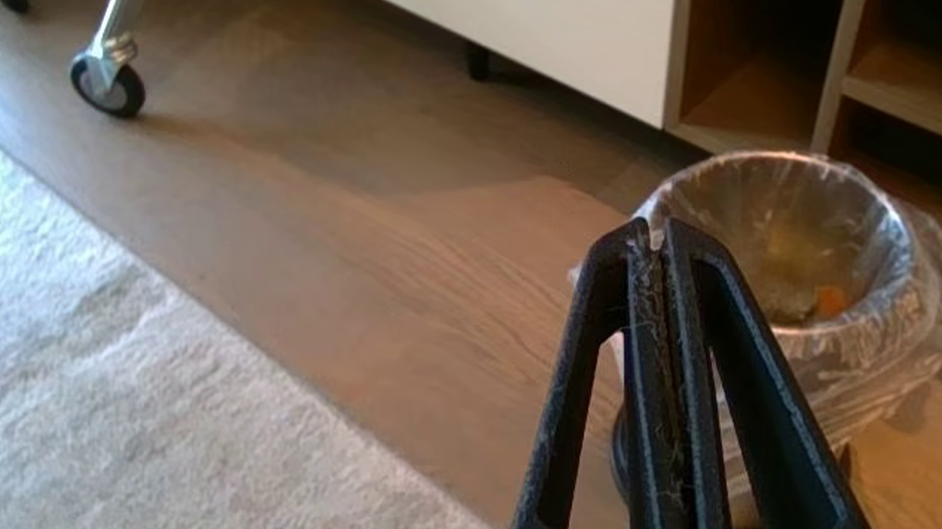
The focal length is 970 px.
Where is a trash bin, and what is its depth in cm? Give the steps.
Location: (846, 256)
Edges: (728, 154), (923, 383)
Apparent span = sqrt((923 - 728)^2 + (383 - 154)^2) = 301 px
Real span ≈ 24.0 cm
Depth = focal length * real span / apparent span = 970 * 24.0 / 301 = 77.3 cm
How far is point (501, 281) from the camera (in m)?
1.142
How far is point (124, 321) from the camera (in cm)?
108.8
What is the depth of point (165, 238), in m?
1.188
